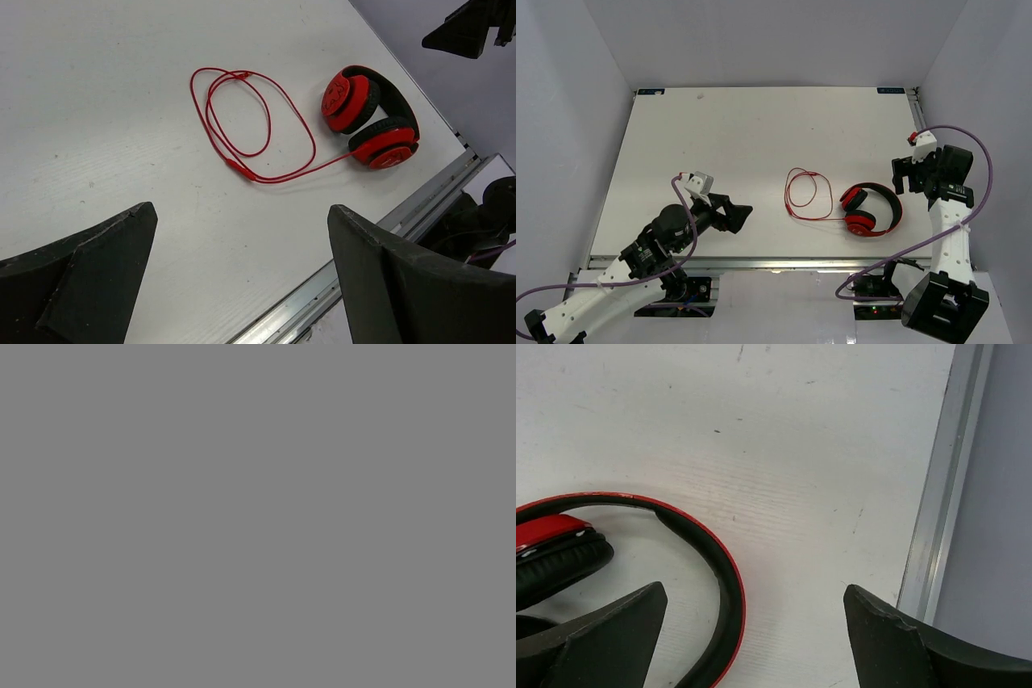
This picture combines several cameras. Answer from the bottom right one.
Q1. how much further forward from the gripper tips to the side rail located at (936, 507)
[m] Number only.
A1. 0.156

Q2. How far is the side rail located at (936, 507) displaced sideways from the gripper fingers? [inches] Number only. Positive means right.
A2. 6.5

